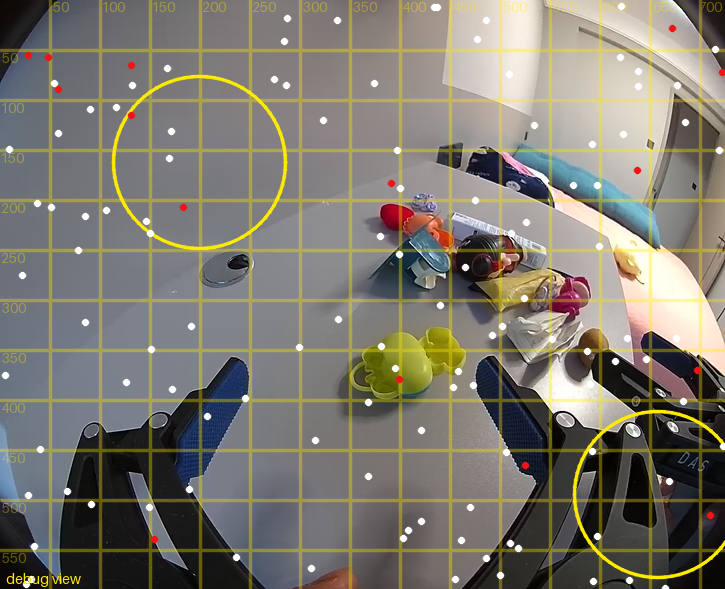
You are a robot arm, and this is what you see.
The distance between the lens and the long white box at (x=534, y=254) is 31.9 cm.
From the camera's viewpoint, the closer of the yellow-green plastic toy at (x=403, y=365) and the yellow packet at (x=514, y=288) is the yellow-green plastic toy.
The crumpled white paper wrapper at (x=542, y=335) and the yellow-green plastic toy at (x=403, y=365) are 14.5 cm apart.
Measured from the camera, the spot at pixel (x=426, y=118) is 54.7 cm away.
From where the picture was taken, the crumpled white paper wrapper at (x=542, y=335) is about 22.0 cm away.
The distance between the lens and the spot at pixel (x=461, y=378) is 20.6 cm.
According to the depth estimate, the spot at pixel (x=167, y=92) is 16.0 cm from the camera.
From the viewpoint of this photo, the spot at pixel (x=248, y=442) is 15.7 cm away.
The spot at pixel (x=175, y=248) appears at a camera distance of 25.6 cm.
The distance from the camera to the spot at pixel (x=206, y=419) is 7.1 cm.
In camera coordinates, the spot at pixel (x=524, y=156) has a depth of 169.8 cm.
